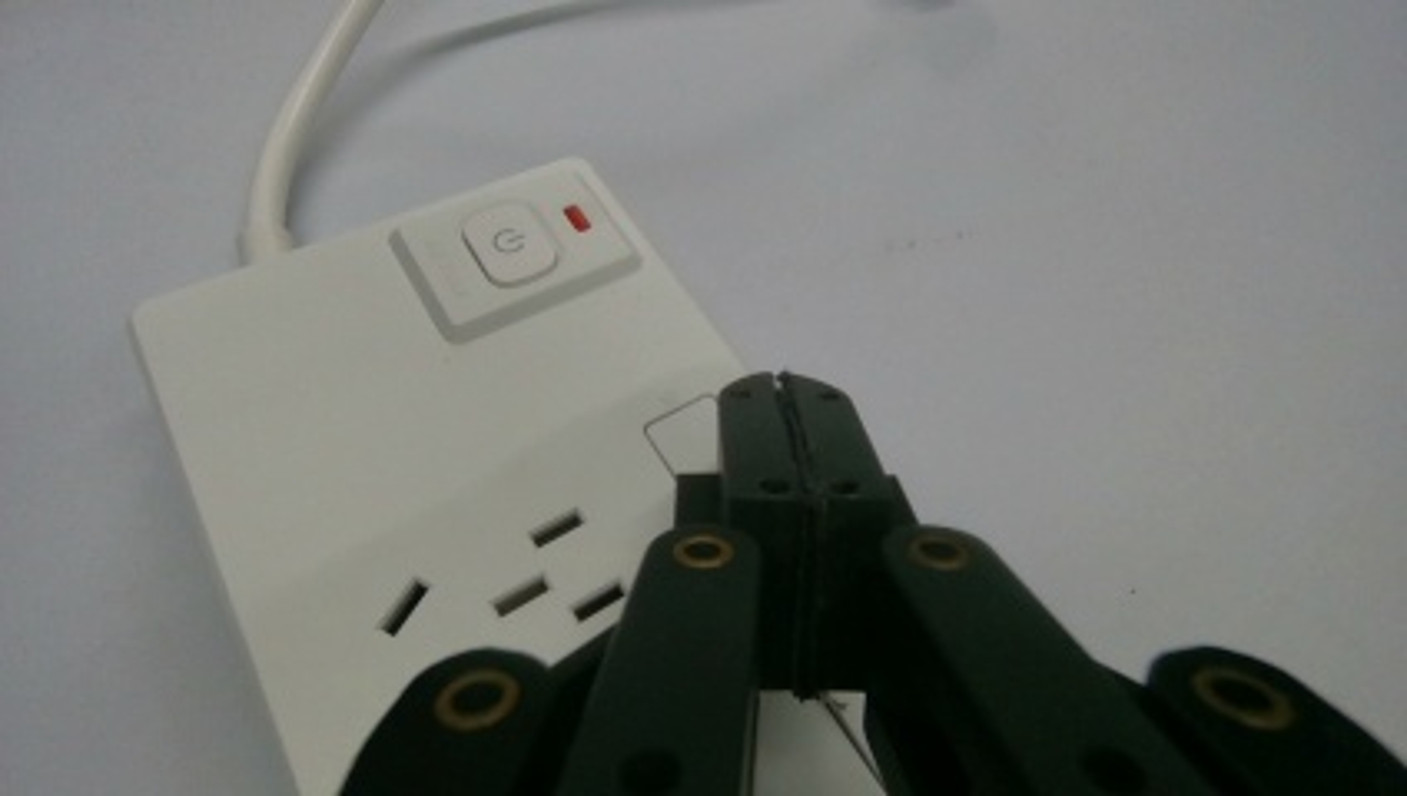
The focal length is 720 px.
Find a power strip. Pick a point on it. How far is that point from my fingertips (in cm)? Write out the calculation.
Where the fingertips would meet: at (765, 446), depth ≈ 11.4 cm
Power strip: at (436, 383), depth ≈ 11.7 cm
Forward = object depth − fingertip depth = 11.7 − 11.4 = 0.3 cm
Right of the fingertips ≈ -5.3 cm
Down from the fingertips ≈ -1.0 cm
Distance = √(forward² + right² + down²) = √(0.3² + (-5.3)² + (-1.0)²) = 5.4 cm
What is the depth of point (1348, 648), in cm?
14.1
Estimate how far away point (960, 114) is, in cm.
21.0
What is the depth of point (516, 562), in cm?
10.4
